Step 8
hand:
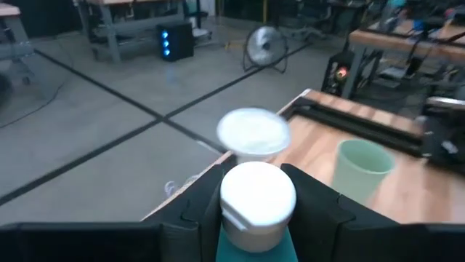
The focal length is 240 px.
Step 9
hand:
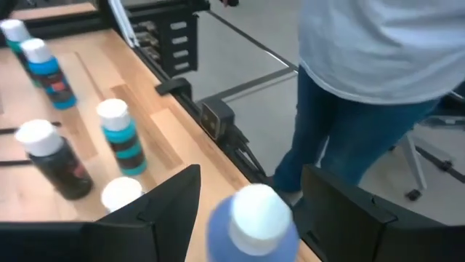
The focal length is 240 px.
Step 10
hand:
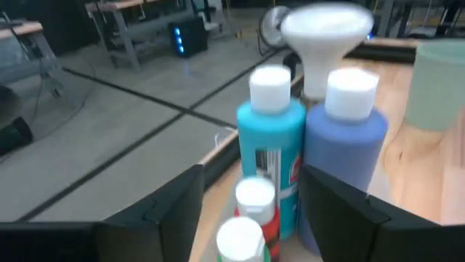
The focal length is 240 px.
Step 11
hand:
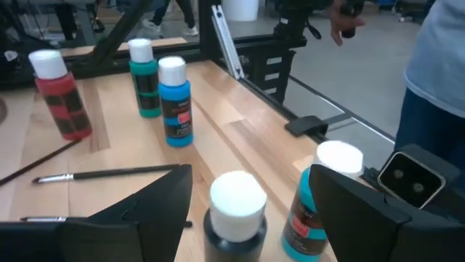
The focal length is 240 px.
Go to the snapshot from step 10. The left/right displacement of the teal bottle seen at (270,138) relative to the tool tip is 0.6 in to the right.
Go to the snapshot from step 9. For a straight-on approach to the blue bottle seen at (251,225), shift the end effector 0.1 in to the left and 0.7 in down.
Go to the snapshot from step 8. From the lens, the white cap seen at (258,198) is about 3.3 in away.
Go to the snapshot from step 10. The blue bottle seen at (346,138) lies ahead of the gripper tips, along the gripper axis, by 1.4 in.
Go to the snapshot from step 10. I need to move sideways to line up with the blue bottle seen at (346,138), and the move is 2.3 in to the right.
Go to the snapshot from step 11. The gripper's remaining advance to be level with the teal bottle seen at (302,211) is 1.2 in.
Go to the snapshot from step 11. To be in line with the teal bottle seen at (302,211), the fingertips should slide 1.4 in to the right.
